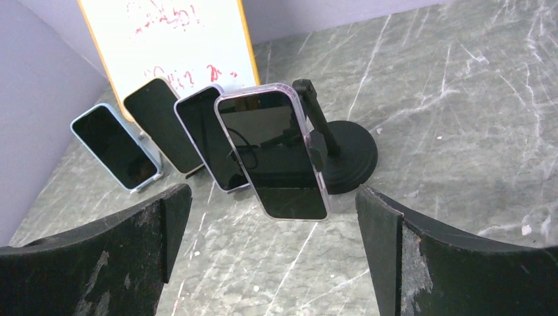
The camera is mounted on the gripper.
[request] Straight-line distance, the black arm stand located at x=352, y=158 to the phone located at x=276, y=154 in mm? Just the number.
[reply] 152
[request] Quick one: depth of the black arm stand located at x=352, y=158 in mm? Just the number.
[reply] 376
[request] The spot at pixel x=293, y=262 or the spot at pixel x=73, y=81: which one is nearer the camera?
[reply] spot at pixel x=293, y=262
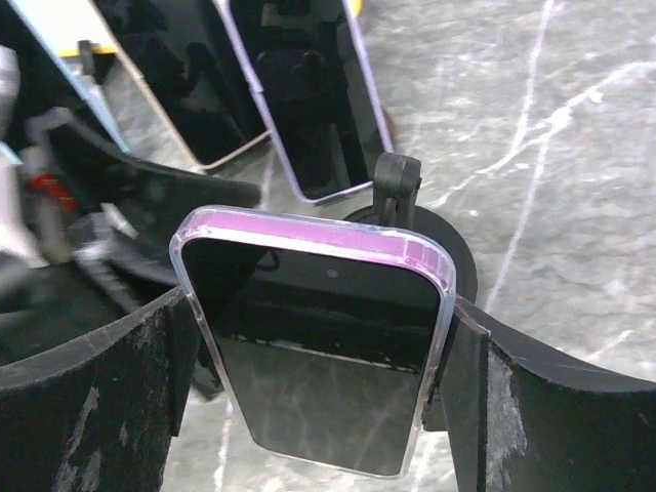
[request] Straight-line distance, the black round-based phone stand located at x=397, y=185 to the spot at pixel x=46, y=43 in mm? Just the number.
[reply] 297
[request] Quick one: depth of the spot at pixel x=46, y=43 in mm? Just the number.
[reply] 321
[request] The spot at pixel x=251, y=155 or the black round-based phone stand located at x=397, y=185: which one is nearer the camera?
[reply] black round-based phone stand located at x=397, y=185
